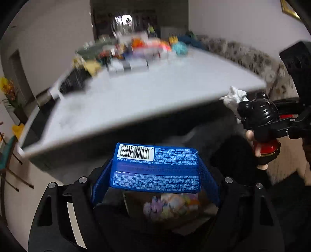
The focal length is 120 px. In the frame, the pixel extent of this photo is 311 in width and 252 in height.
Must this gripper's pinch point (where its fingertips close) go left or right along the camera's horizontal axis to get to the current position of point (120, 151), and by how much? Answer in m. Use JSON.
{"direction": "left", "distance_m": 0.030}

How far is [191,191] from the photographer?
82 mm

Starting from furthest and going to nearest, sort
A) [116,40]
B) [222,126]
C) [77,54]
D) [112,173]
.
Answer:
[116,40], [77,54], [222,126], [112,173]

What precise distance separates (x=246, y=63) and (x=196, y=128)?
1.41 metres

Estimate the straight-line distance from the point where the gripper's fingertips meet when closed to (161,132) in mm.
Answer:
88

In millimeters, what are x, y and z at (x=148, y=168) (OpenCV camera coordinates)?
(-6, 33, 88)

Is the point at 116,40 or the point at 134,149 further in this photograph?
the point at 116,40

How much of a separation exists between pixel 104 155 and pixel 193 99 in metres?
0.19

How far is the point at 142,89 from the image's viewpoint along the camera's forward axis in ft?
0.73

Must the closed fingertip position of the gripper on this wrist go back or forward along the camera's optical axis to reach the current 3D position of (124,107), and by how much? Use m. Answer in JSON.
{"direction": "forward", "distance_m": 0.055}

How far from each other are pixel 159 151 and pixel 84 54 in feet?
2.25

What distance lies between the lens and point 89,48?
0.47m

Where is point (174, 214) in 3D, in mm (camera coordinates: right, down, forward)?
(103, 484, 512)

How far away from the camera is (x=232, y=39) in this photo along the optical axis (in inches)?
40.25

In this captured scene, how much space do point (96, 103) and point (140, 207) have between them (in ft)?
1.92

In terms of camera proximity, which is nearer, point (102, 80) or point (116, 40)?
point (102, 80)

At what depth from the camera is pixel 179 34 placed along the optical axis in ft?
9.49

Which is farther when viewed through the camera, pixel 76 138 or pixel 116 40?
pixel 116 40

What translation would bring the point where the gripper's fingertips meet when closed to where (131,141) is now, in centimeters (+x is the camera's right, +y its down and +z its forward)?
(-4.2, -0.8, 7.1)

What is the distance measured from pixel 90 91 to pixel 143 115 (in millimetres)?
167

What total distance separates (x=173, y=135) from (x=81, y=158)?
18.6 cm

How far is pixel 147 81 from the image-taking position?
252mm

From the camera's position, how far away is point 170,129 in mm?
217

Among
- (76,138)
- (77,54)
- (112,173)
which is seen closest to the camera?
(112,173)

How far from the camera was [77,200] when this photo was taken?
48mm

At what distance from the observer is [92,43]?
521mm

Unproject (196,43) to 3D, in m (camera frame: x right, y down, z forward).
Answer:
(0.574, -1.179, 1.344)
